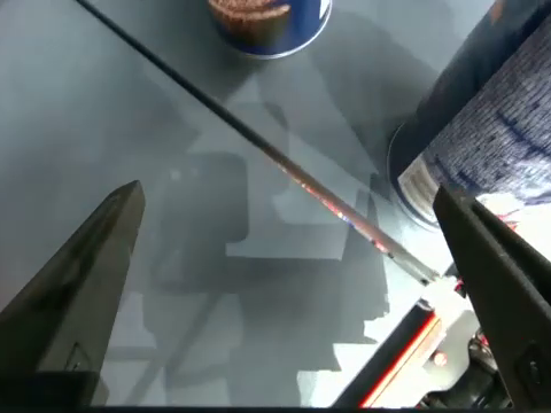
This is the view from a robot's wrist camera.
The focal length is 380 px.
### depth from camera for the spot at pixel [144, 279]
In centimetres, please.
18.5 centimetres

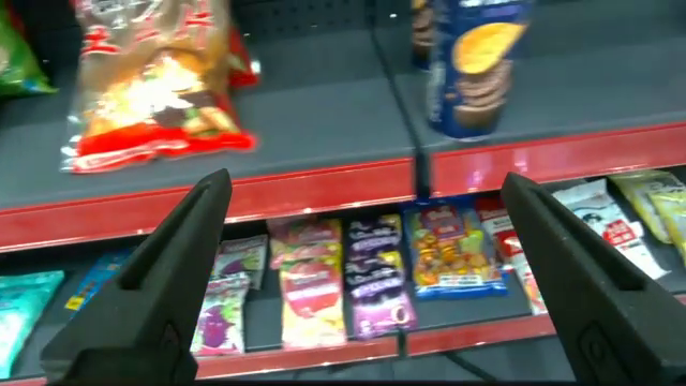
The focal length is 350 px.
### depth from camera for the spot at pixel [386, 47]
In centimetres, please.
45.5 centimetres

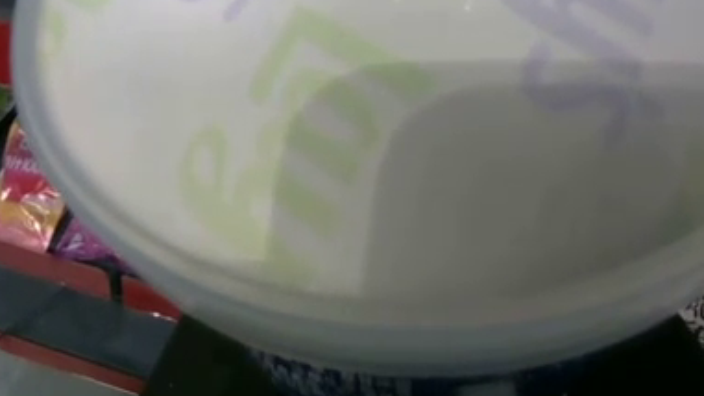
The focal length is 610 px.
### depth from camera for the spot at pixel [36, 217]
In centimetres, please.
73.2 centimetres

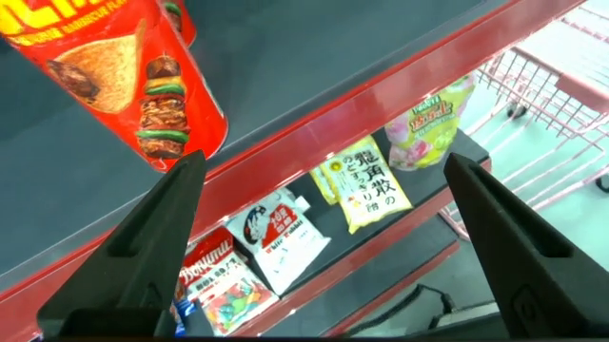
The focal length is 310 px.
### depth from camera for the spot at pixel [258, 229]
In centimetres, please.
57.7 centimetres

